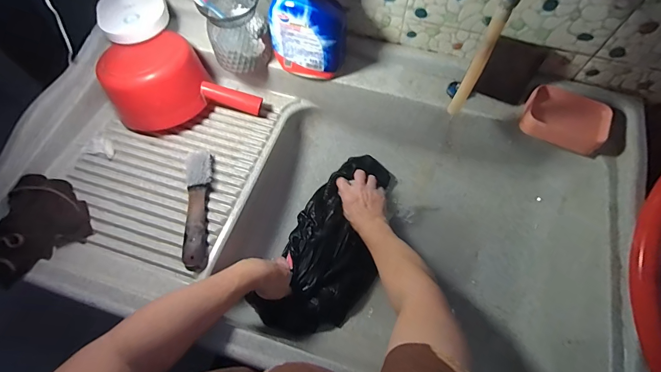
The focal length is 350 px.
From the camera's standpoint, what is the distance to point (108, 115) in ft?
2.25

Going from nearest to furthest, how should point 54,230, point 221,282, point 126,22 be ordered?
point 221,282 → point 54,230 → point 126,22

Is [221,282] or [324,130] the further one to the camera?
[324,130]

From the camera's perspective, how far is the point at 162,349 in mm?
382

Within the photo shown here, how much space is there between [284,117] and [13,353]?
64.8 cm

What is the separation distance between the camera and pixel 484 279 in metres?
0.66

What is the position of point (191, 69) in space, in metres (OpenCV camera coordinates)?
(-0.249, -0.208, 0.621)

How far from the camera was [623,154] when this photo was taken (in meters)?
0.55

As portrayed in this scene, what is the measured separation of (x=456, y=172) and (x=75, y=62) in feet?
2.52

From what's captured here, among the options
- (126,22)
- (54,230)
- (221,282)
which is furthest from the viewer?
(126,22)

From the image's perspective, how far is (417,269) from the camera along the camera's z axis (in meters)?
0.47

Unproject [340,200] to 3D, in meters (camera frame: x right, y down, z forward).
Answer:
(0.021, 0.028, 0.700)

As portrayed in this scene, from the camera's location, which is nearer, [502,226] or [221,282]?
[221,282]

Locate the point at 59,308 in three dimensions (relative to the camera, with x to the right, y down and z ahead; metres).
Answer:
(-0.520, 0.235, 0.666)

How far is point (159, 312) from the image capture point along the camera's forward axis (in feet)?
1.28

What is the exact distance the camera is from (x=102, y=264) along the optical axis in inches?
20.87

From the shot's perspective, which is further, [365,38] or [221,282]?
[365,38]

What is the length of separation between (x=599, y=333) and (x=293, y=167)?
568 millimetres

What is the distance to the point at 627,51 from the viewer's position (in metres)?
0.52

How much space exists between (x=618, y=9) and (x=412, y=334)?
0.51 metres

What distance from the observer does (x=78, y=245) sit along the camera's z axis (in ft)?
1.80

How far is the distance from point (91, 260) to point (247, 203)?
9.80 inches

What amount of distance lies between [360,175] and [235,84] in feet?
1.06
